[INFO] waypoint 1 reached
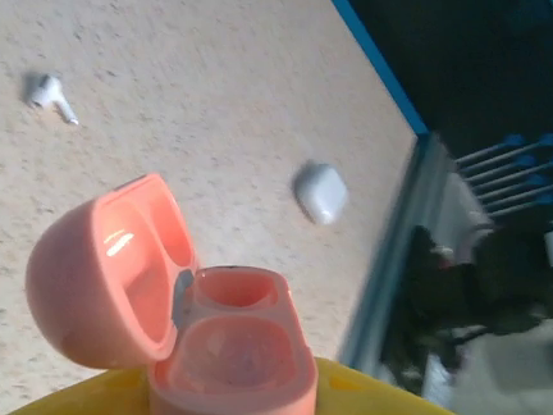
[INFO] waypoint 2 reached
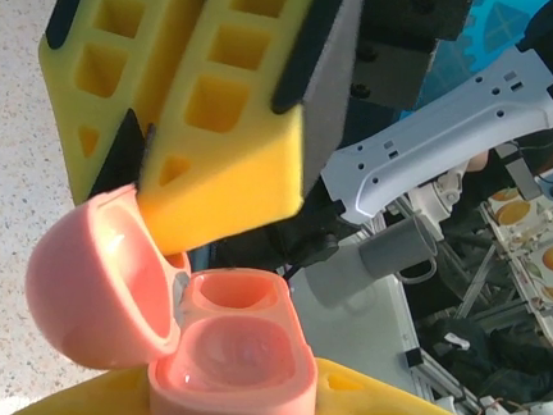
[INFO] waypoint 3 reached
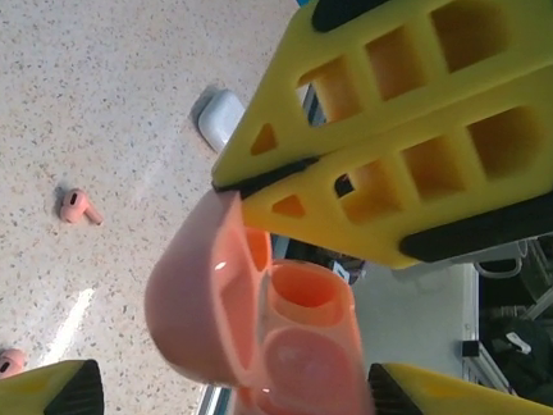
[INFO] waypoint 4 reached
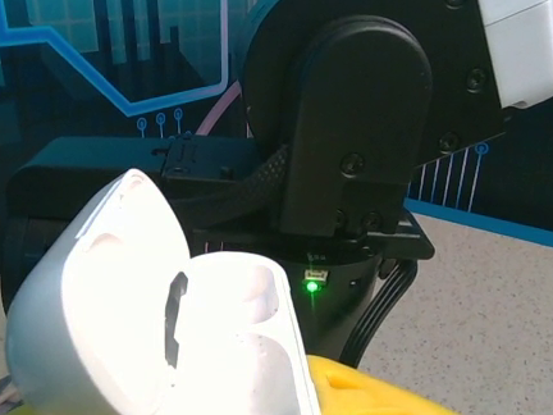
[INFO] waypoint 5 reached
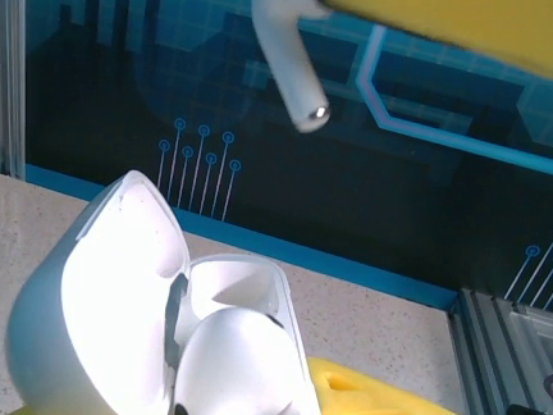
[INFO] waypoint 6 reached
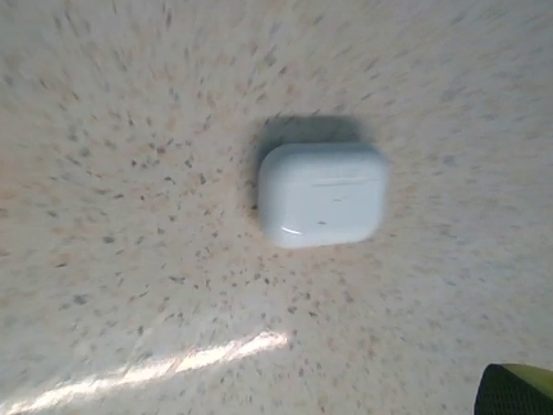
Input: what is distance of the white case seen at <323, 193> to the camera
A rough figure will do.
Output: 8 inches
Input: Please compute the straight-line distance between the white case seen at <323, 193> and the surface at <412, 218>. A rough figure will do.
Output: 3 inches
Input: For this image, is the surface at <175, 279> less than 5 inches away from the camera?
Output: No
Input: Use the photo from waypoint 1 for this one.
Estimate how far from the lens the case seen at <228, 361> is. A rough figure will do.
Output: 3 inches
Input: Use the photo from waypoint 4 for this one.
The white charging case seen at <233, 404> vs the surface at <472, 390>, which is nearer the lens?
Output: The white charging case seen at <233, 404>
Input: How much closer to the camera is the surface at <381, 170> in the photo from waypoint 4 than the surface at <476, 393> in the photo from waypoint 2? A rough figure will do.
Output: 50 inches
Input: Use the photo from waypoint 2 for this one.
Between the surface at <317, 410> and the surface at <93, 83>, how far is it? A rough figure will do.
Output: 3 inches
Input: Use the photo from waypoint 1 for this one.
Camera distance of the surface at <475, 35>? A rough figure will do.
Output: 26 inches
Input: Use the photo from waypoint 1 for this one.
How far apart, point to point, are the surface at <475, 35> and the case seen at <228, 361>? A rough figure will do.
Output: 28 inches
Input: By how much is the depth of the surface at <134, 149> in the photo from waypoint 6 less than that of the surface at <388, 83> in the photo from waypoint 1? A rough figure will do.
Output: 21 inches
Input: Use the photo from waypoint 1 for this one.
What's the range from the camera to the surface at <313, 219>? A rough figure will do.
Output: 18 inches
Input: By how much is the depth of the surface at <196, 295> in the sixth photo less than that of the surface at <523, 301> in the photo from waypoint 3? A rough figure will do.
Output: 118 inches
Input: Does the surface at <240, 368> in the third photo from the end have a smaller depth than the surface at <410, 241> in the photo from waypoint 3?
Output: Yes
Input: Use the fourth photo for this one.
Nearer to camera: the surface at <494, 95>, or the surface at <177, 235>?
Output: The surface at <177, 235>
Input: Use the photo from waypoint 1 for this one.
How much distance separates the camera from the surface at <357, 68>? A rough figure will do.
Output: 25 inches
